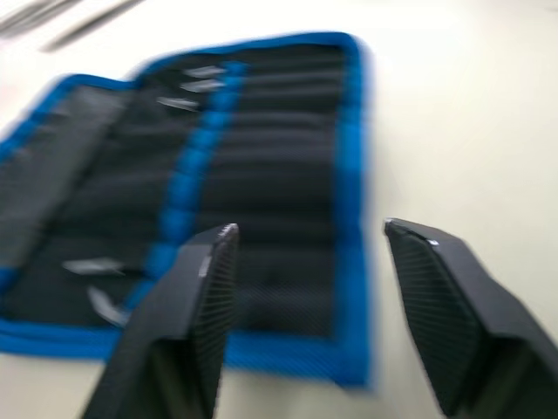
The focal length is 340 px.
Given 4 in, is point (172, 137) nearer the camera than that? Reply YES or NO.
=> NO
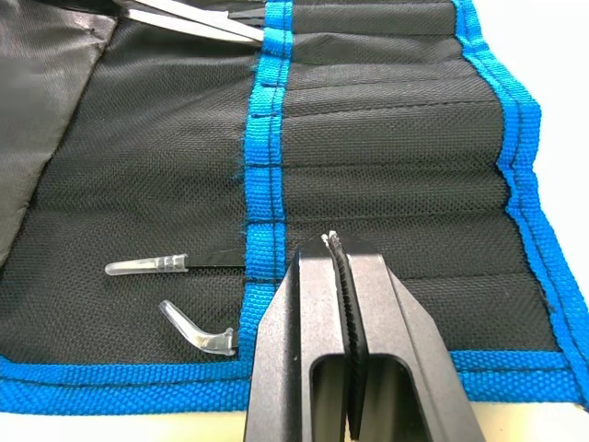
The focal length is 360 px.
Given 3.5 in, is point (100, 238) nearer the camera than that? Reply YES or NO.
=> NO
